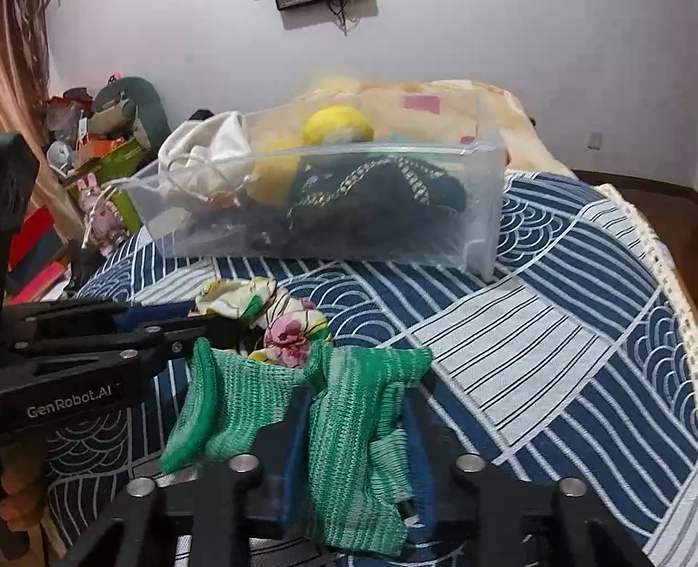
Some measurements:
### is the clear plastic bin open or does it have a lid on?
it's open, with no lid on top.

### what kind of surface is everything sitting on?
it's all on a bed with a navy and white patterned cover.

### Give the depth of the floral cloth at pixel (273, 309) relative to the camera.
0.159 meters

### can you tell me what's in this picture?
two black grippers are over a patterned bed, with a green knit cloth and a floral fabric piece in front of a clear plastic bin of assorted stuff.

